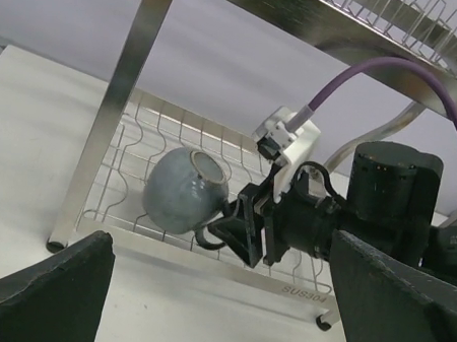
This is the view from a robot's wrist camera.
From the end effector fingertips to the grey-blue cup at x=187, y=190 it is 0.314 m.
